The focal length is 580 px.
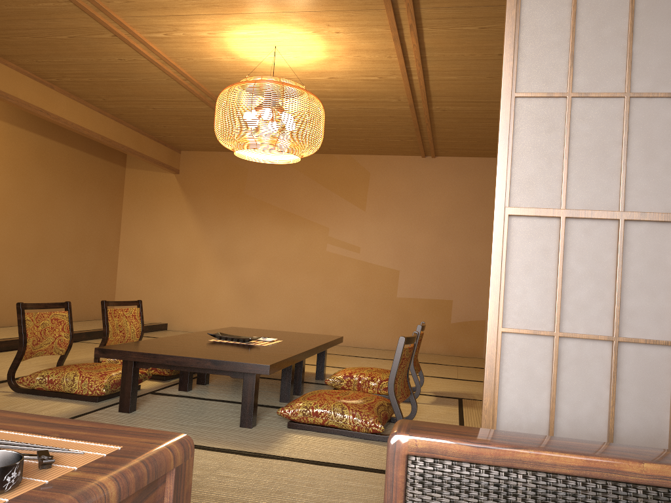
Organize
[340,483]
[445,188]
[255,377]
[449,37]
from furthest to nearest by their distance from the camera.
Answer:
1. [445,188]
2. [449,37]
3. [255,377]
4. [340,483]

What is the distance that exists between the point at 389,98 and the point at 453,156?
2.29 meters

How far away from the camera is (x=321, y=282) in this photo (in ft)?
25.0

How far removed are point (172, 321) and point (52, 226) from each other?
2.01 meters

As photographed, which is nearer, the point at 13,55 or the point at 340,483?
the point at 340,483

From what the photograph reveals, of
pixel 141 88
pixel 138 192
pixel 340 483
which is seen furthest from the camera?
pixel 138 192

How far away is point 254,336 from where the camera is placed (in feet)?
14.3

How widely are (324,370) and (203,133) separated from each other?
144 inches

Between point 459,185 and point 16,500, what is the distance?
701 cm

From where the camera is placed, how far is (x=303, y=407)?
308cm

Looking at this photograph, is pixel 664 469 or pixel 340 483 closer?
pixel 664 469

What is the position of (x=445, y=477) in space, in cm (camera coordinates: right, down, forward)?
(19, 38, 103)

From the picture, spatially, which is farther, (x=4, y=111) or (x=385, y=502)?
(x=4, y=111)

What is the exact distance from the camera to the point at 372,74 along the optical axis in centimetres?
471

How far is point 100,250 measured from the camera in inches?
307

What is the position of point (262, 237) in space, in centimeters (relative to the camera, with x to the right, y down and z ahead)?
(-98, -35, 781)

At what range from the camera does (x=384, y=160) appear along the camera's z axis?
24.7ft

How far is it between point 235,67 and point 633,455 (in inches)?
174

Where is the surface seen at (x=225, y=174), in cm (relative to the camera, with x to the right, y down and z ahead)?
(-150, -121, 796)

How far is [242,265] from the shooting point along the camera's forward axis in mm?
7844

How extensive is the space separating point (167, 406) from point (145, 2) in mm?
2535

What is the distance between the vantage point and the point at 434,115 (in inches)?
224

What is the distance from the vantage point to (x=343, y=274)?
7.56 metres
